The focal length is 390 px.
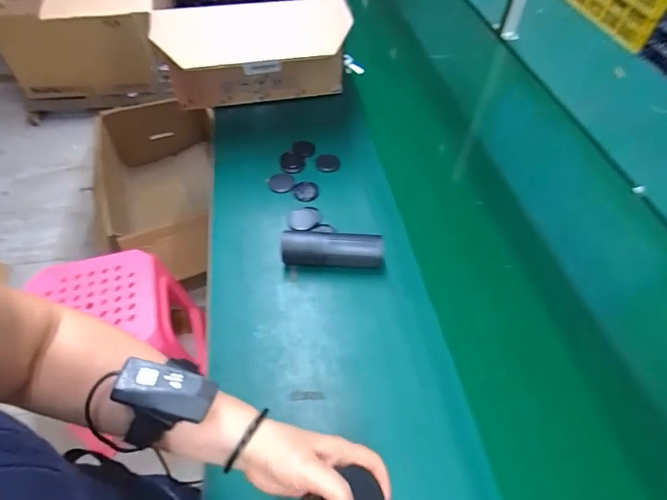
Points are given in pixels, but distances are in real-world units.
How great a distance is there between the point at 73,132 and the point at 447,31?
6.013 ft

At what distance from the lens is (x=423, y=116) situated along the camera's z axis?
1.140 m

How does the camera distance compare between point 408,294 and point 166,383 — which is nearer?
point 166,383

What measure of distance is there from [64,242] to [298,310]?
5.118ft

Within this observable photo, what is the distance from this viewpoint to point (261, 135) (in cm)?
89.0

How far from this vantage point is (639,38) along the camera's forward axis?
1.643m

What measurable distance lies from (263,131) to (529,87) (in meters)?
0.819

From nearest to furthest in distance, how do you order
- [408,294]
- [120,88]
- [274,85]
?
[408,294]
[274,85]
[120,88]

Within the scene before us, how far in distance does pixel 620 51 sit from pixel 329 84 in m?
0.934

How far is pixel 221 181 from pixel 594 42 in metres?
1.247

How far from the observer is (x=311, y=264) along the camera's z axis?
0.656 m

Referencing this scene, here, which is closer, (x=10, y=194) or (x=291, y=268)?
(x=291, y=268)

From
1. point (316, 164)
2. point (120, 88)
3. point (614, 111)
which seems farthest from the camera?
point (120, 88)

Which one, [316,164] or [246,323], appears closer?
[246,323]

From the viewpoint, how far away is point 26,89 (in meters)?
1.986

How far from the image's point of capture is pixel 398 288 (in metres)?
0.671

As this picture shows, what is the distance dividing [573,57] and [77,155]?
2.145m

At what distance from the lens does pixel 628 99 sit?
3.840ft

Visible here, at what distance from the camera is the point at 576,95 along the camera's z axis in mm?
1263

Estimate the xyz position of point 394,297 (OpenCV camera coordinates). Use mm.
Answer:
(104, 80, 665)

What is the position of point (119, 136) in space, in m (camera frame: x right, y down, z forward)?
(-0.907, -0.480, 1.667)

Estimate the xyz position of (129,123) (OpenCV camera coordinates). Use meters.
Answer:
(-0.836, -0.519, 1.615)

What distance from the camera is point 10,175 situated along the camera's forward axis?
1905 millimetres
